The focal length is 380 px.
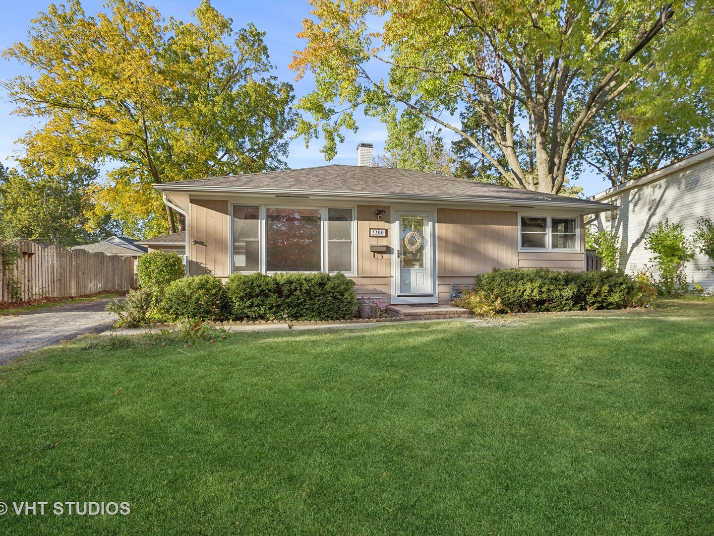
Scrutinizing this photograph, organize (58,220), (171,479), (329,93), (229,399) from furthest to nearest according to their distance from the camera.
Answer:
(58,220) → (329,93) → (229,399) → (171,479)

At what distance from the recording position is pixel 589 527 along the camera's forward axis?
1727 millimetres

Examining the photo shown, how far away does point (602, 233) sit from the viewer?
16.3 metres

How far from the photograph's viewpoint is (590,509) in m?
1.85

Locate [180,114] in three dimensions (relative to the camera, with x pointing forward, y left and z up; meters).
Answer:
(16.72, 7.77, 6.76)

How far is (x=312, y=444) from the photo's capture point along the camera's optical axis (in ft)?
8.03

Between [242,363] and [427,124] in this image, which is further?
[427,124]

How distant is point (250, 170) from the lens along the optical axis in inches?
794

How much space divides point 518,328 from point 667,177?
11.5 m

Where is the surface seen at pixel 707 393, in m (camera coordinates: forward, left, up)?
(3.23, -2.94, -1.05)

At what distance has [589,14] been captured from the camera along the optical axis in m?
10.1

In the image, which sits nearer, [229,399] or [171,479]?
[171,479]

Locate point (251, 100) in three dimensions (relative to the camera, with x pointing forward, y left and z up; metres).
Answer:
(19.51, 5.44, 8.59)

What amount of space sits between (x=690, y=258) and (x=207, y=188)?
14.4 m

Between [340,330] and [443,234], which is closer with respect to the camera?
[340,330]

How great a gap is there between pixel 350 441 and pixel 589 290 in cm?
866

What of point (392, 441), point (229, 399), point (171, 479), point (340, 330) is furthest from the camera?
point (340, 330)

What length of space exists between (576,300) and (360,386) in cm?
769

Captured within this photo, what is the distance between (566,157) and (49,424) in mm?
17220

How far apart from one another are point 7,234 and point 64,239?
3.99 meters

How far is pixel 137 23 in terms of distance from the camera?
16.5 m

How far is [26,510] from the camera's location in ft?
5.99

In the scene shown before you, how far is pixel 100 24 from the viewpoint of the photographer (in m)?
15.7
